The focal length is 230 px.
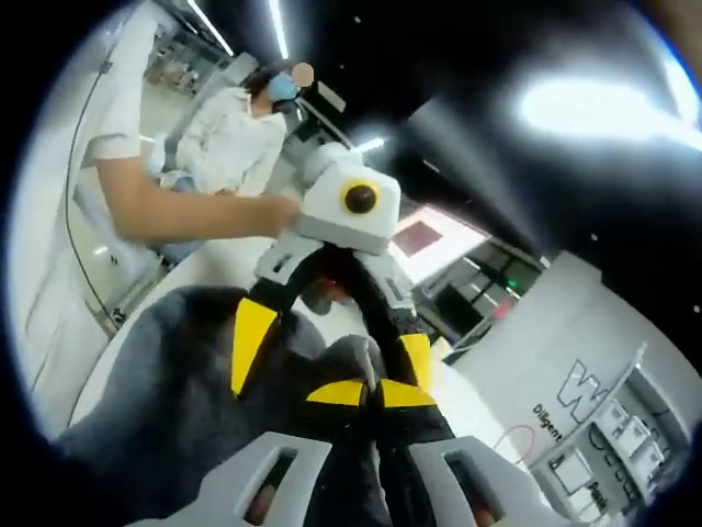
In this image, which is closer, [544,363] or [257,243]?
[257,243]

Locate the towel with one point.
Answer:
[153, 396]

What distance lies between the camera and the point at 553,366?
5.550 feet

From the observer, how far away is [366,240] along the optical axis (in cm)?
17.7

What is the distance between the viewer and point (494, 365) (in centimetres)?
215.3

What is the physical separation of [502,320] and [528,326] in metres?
0.331

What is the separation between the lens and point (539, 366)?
1808 mm

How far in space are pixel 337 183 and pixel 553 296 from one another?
288.5 cm

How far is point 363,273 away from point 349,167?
78 millimetres

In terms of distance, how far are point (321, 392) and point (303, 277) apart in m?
0.094

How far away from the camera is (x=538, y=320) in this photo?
2036 millimetres

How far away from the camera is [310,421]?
6.8 centimetres

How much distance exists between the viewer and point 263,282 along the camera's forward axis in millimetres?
137

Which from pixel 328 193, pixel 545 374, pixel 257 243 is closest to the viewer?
pixel 328 193

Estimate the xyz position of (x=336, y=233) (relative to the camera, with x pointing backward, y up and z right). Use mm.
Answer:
(-172, 30, -20)

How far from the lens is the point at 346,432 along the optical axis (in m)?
0.063

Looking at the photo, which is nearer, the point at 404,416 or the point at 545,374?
the point at 404,416

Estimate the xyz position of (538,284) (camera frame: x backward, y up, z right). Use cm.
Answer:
(-220.6, -13.3, 207.9)
